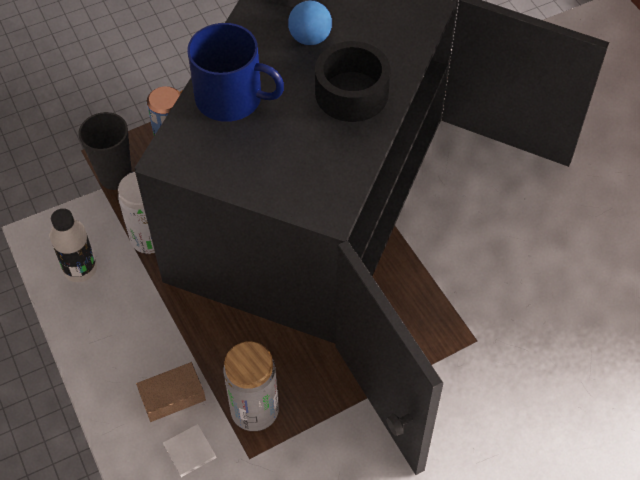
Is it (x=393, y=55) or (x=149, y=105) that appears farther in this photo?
(x=149, y=105)

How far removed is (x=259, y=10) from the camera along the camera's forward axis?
1.50 meters

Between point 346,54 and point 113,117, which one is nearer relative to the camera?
point 346,54

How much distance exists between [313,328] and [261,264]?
0.15 metres

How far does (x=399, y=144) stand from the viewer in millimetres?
1529

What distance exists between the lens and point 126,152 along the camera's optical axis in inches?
63.05

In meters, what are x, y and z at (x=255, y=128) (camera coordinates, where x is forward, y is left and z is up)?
(1.379, 0.084, 0.145)

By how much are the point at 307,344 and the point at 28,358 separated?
113.0 centimetres

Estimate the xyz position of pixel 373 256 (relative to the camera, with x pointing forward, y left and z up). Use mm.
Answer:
(1579, -79, -25)

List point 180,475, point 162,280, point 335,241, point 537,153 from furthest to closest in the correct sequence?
point 537,153
point 162,280
point 180,475
point 335,241

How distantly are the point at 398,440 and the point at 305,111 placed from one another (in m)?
0.45

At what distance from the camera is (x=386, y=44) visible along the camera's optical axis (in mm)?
1459

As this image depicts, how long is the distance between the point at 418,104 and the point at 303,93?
231mm

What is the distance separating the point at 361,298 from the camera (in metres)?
1.28

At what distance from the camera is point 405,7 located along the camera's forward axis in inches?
58.97

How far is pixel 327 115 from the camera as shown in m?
1.39

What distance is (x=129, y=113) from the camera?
282.4 centimetres

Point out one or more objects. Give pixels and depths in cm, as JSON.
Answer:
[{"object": "jar", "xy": [251, 386], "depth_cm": 132.2}, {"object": "cup", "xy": [103, 137], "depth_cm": 163.4}]
